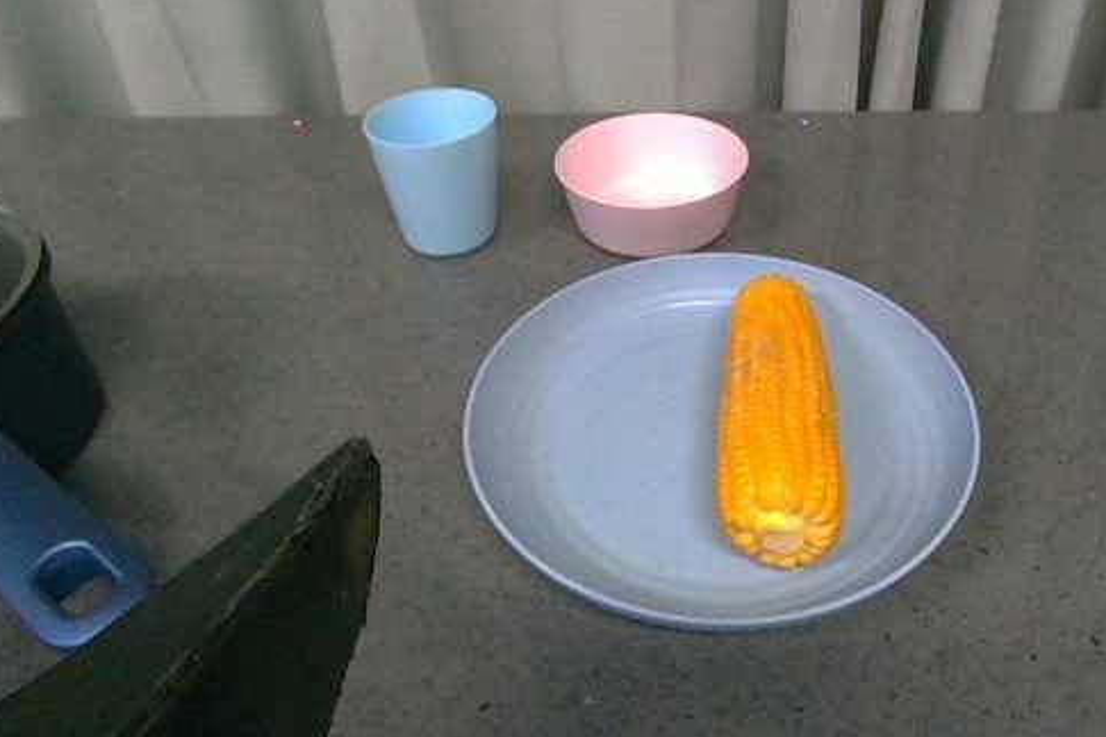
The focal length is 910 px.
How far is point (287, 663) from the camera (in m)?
0.079
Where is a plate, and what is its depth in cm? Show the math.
Pixel: (608, 451)
Edge pixels: (463, 442), (981, 442)
Apparent size = 981 − 463 = 518 px
Real size ≈ 21.7 cm
Depth = focal length × real size / apparent size = 910 × 21.7 / 518 = 38.1 cm
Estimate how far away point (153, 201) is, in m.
0.609
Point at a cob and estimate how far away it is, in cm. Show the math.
Pixel: (777, 417)
Edge pixels: (717, 421), (838, 421)
Apparent size = 838 − 717 = 121 px
Real size ≈ 5.0 cm
Depth = focal length × real size / apparent size = 910 × 5.0 / 121 = 37.6 cm
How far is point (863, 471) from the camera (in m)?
0.390
